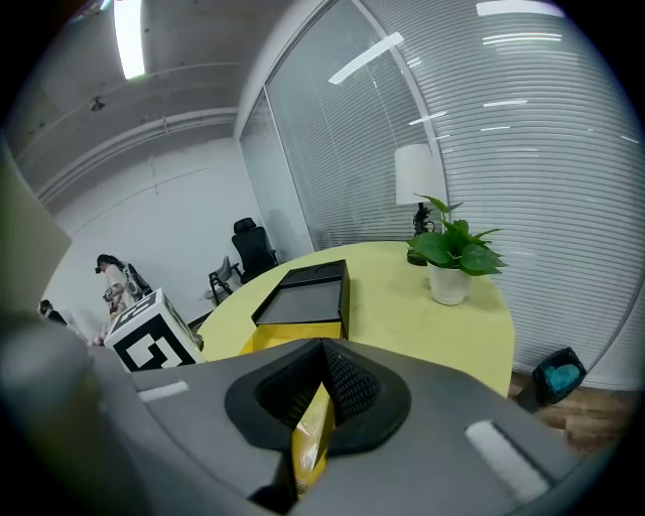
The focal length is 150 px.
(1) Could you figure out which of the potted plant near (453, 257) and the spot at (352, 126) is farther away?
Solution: It would be the spot at (352, 126).
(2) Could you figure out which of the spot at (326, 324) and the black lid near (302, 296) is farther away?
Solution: It would be the black lid near (302, 296).
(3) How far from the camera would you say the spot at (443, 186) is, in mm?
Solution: 507 millimeters.
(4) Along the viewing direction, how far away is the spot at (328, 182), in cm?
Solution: Maybe 101 centimeters.
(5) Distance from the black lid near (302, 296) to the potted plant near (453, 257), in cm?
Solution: Around 34 centimeters.
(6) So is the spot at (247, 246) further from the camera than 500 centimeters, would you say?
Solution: no
